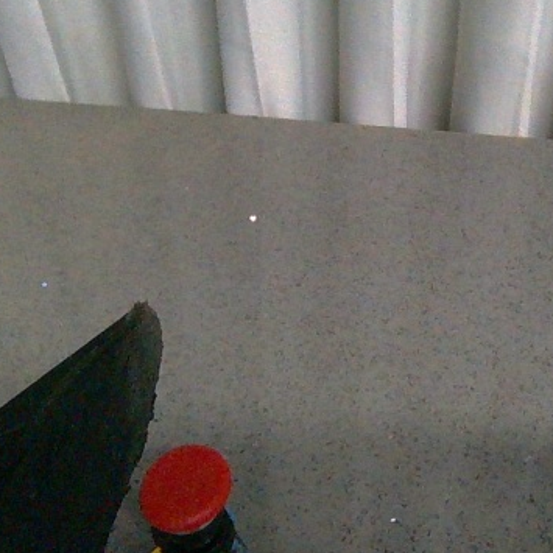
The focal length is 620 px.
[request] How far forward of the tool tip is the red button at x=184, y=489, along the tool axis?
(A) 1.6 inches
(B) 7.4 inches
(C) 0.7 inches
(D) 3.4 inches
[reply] D
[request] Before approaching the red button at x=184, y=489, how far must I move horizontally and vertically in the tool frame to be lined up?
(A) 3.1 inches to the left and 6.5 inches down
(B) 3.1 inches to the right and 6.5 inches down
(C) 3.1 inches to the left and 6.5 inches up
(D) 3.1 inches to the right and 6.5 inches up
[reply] A
